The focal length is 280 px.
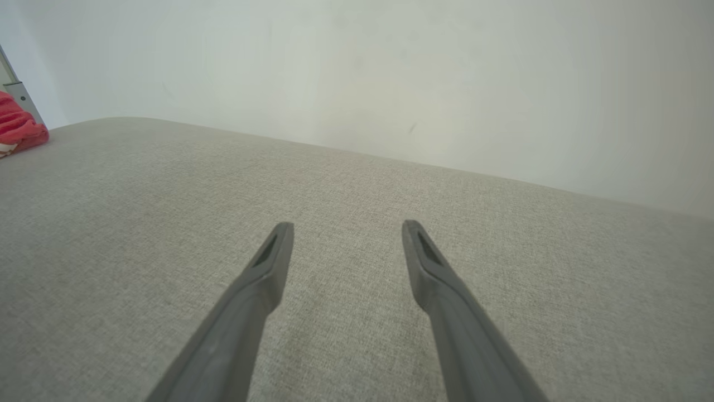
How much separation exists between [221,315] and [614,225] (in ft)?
0.92

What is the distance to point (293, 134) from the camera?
21.40 inches

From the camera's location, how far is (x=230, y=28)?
48.5 centimetres

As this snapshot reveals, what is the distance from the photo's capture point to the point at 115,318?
131 millimetres

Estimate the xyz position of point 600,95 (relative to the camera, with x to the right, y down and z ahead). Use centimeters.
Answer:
(31.0, -15.8, 33.6)

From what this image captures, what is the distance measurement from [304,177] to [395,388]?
198mm

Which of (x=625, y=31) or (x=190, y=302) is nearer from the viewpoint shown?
(x=190, y=302)

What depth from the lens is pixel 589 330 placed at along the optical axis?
131 millimetres

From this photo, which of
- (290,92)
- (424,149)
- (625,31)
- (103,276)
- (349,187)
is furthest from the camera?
(290,92)

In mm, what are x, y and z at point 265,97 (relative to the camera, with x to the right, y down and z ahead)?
(-182, -238, 526)

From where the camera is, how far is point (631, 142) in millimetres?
346

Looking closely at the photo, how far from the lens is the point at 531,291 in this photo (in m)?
0.15

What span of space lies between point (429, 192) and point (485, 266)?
0.10 metres

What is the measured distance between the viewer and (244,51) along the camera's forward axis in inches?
19.51

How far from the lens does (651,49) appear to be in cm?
29.5

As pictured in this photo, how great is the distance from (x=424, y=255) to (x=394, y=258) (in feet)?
0.27

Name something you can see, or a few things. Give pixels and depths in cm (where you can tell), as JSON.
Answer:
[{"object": "garment", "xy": [17, 132]}, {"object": "white wall", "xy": [390, 73], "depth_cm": 42.1}]

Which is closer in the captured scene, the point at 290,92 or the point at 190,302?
the point at 190,302
